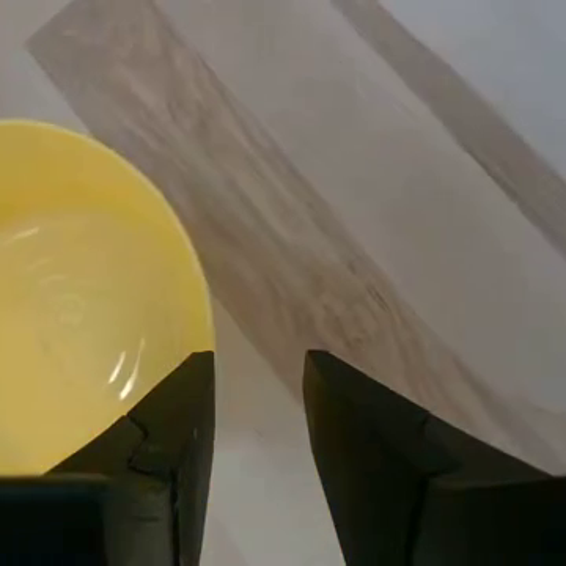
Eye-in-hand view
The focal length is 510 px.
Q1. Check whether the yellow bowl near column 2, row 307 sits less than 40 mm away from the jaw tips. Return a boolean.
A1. false

